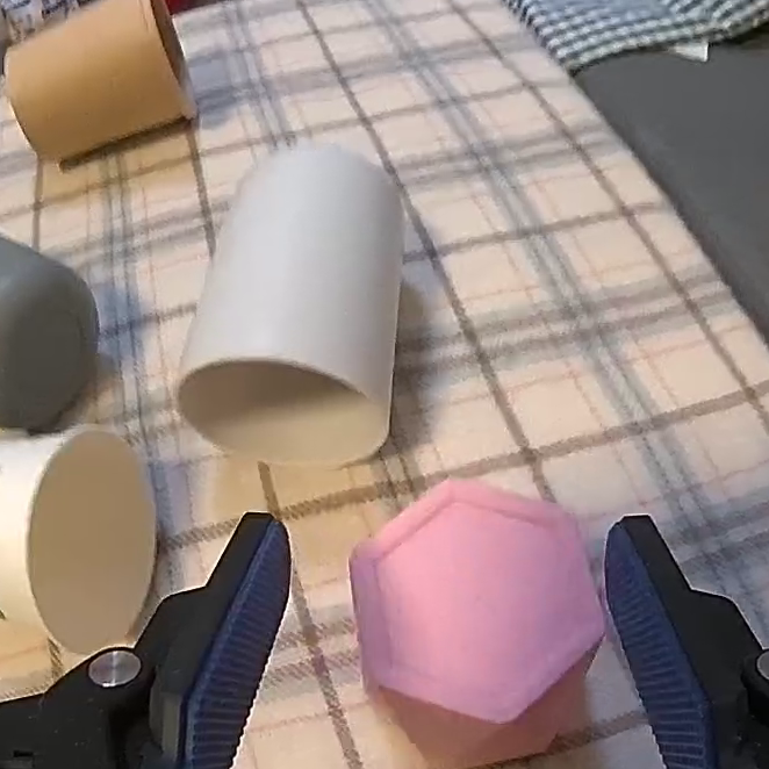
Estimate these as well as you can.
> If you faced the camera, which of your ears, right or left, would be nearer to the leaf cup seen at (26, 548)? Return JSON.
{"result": "right"}
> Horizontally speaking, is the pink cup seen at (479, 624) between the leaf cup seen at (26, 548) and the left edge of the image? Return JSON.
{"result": "no"}
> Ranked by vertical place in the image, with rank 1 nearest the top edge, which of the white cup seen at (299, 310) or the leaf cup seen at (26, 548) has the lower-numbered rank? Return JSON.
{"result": "the white cup"}
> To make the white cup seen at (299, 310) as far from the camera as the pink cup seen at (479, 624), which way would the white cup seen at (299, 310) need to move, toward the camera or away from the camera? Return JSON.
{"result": "toward the camera"}
